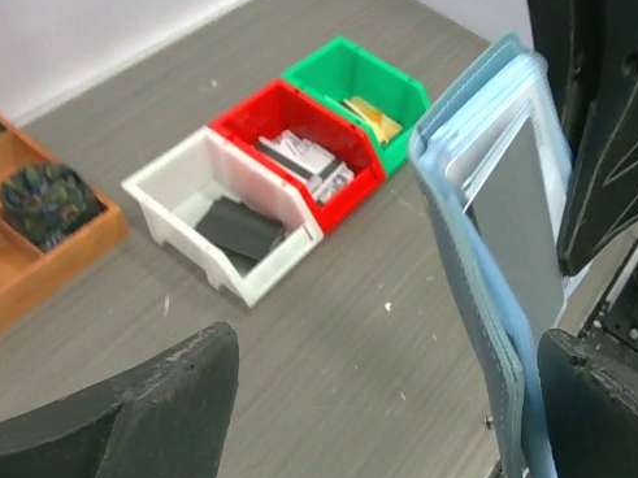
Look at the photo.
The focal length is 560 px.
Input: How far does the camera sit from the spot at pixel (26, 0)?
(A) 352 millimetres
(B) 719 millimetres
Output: B
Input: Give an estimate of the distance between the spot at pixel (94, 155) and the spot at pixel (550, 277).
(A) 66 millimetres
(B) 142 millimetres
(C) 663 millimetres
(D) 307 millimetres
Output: C
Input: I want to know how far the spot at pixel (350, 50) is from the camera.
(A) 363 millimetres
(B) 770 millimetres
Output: B
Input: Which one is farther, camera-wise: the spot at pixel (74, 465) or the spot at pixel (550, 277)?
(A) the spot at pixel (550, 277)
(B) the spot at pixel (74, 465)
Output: A
